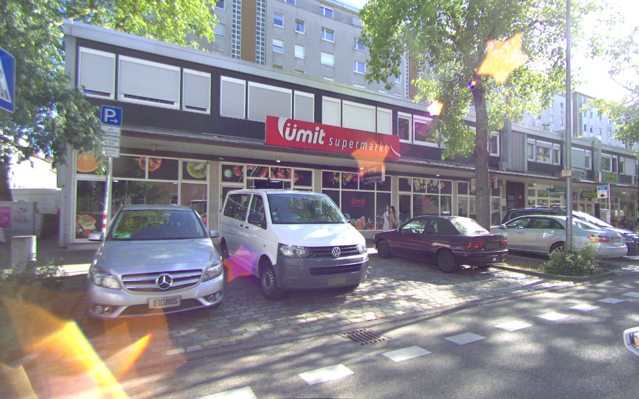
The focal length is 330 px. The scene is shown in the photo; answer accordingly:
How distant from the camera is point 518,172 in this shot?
749 inches

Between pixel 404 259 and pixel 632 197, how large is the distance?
113ft

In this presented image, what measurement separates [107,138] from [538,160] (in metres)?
26.6

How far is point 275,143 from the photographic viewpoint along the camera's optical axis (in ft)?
38.9

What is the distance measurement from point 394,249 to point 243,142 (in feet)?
24.5

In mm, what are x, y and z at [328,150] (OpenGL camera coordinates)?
(254, 1936, -12937)

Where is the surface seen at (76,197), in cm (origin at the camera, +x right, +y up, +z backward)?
(-809, 14, -1081)

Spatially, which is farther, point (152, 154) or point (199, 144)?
point (152, 154)

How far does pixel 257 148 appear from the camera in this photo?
1158cm

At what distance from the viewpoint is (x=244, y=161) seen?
44.1 ft

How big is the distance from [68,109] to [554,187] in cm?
2679

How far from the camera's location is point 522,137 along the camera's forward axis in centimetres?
2291

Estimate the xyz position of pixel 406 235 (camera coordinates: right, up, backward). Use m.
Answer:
(2.49, -0.96, -9.69)

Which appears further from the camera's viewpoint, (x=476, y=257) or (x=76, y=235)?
(x=76, y=235)

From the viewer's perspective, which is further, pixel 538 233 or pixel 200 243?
pixel 538 233

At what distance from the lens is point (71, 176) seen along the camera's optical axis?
35.2 feet

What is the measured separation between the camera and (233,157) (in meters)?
13.3

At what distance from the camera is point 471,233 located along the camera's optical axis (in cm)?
846

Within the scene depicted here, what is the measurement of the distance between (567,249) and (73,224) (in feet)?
48.5

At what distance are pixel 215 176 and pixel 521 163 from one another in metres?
20.7

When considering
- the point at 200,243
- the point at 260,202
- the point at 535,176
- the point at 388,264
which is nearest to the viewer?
the point at 200,243

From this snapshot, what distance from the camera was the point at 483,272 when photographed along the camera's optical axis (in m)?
8.40

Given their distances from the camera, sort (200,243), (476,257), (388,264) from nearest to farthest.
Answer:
1. (200,243)
2. (476,257)
3. (388,264)
